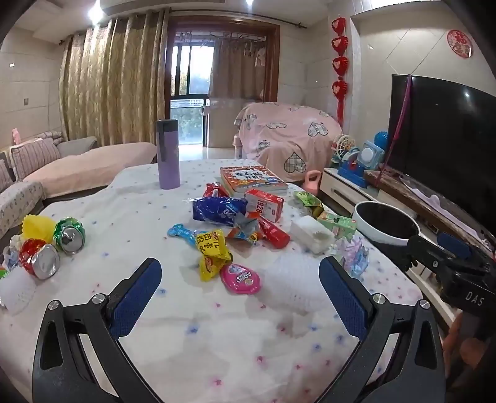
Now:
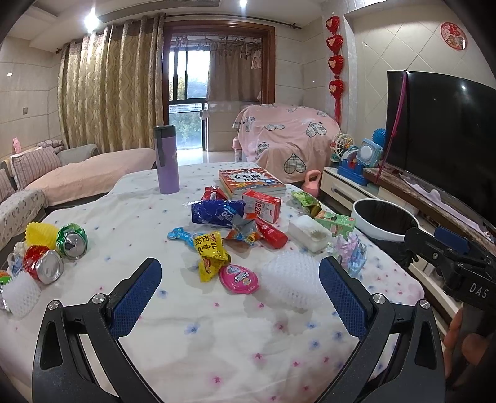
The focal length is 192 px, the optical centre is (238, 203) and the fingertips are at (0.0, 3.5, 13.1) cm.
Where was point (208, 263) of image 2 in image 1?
[210, 262]
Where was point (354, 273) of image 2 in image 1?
[355, 275]
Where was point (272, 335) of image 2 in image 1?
[274, 338]
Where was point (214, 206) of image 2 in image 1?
[217, 203]
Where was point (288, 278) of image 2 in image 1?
[291, 280]
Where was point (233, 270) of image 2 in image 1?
[235, 270]
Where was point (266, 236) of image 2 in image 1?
[269, 235]
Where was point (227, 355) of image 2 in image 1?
[228, 357]
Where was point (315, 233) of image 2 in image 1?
[317, 234]
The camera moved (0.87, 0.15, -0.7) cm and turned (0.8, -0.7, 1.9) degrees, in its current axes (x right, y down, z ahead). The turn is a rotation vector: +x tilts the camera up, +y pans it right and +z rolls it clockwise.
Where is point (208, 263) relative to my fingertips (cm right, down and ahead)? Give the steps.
Match in image 1: (210, 262)
Lens distortion: small
With the camera's turn undone = (210, 262) rotated by (-0.8, 0.7, -1.9) degrees = (214, 266)
Parallax in x = 214 − 208 = 6 px, too small to triangulate
Estimated depth ≈ 25.0 cm
Right of the camera ≈ -4.1 cm
Down from the camera ≈ 8.2 cm
From the fingertips = (right, down, depth) − fingertips = (-4.1, 8.2, 25.0) − (0.0, 3.5, 13.1) = (-4.1, 4.7, 11.9) cm
If I closed now, would that point be between the fingertips? no
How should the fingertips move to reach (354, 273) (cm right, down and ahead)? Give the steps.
Match in image 1: (355, 275)
Lens distortion: too large to triangulate
Estimated depth ≈ 22.5 cm
Right of the camera ≈ 16.6 cm
Down from the camera ≈ 10.1 cm
From the fingertips = (right, down, depth) − fingertips = (16.6, 10.1, 22.5) − (0.0, 3.5, 13.1) = (16.6, 6.6, 9.4) cm
If I closed now, would that point be between the fingertips? no
